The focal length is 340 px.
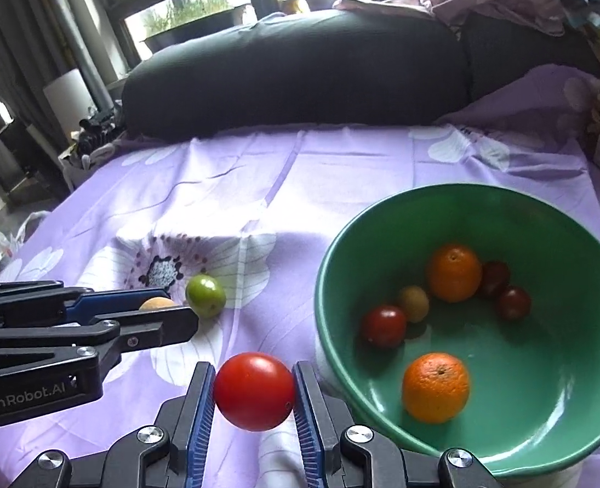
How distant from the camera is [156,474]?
0.059 metres

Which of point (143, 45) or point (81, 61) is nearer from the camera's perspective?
point (81, 61)

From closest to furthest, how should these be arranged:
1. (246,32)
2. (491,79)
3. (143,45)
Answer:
(491,79) → (246,32) → (143,45)

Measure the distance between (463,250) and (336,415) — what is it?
0.183 m

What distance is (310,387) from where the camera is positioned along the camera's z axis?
0.098m

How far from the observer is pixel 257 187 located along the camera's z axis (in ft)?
1.341

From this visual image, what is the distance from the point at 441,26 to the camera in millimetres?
457

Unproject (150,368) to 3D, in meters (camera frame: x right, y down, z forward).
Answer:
(-0.119, 0.099, 0.239)

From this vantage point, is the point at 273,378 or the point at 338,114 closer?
the point at 273,378

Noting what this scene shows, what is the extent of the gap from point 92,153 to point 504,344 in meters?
0.836

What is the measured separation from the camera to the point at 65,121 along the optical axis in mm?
999

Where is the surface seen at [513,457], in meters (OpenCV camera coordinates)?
(0.130, 0.115, 0.137)

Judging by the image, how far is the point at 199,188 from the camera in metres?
0.437

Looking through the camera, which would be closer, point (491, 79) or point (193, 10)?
point (491, 79)

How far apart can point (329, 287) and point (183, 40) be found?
142.6 cm

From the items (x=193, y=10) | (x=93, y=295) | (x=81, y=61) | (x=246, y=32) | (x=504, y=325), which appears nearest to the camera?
(x=93, y=295)

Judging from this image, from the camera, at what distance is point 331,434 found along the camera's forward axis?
2.99 inches

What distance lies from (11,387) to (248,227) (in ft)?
0.842

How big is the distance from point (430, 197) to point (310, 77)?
41.2 centimetres

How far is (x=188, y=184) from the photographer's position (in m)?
0.438

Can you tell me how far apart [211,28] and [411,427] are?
1.433 metres

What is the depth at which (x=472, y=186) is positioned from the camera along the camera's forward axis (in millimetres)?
228

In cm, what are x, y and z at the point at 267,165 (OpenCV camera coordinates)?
(-4.3, -10.9, 45.7)
